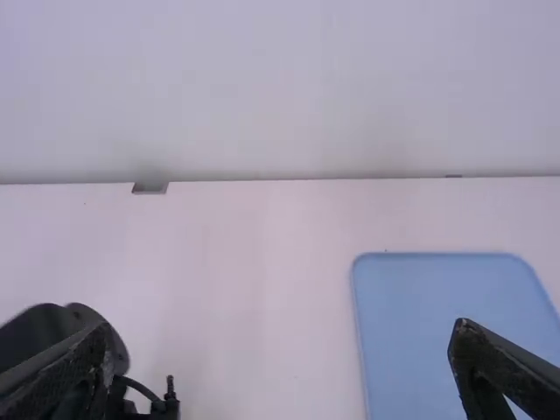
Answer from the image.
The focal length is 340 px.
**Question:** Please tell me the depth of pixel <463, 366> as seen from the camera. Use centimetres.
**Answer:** 8.8 centimetres

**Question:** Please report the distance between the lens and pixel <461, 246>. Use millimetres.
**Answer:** 539 millimetres

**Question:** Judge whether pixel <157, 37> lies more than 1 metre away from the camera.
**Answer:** No

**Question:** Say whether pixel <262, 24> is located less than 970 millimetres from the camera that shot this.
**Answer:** Yes

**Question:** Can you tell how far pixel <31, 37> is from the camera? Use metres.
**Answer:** 0.473 metres

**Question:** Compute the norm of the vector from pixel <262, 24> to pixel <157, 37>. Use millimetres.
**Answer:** 146 millimetres

